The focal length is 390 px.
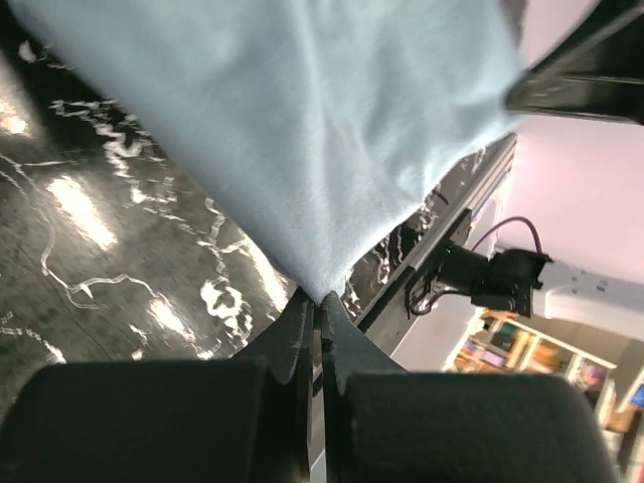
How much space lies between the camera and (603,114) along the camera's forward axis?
0.246 meters

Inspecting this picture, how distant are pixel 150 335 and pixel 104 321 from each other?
33mm

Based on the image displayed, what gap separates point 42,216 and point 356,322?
13.77 inches

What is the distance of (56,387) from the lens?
0.106 feet

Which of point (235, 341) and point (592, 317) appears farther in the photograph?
point (592, 317)

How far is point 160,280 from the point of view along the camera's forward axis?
224 millimetres

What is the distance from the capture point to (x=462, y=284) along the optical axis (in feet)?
1.851

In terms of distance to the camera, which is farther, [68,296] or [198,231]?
[198,231]

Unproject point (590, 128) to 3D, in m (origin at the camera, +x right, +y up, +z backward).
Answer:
(0.447, 0.196, -0.650)

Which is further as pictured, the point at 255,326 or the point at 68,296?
the point at 255,326

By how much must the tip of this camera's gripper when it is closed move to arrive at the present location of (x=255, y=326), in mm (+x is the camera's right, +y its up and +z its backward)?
(-52, -45, -160)

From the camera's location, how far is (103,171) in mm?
178

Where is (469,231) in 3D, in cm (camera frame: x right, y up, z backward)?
(25.2, 2.3, -67.6)

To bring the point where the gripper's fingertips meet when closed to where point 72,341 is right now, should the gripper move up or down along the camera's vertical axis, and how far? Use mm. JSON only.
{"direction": "down", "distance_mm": 29}

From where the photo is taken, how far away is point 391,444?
30 mm

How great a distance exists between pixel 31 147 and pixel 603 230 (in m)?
0.889

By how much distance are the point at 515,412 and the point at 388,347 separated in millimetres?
561

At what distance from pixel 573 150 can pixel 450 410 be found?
80.9 centimetres

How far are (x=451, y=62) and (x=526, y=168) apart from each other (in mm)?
626

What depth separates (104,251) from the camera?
0.192 metres

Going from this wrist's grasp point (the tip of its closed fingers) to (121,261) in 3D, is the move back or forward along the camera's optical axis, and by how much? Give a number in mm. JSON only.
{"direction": "forward", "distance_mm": 51}

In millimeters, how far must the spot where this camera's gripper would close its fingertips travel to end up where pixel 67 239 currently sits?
119

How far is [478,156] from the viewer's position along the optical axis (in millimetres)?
598

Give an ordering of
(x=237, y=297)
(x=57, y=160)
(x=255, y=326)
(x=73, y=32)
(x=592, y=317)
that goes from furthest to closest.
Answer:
(x=592, y=317), (x=255, y=326), (x=237, y=297), (x=57, y=160), (x=73, y=32)

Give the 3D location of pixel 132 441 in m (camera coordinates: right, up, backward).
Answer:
(-0.015, -0.015, -0.030)

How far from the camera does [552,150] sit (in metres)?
0.713

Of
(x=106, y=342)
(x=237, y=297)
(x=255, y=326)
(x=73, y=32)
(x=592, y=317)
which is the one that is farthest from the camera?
(x=592, y=317)
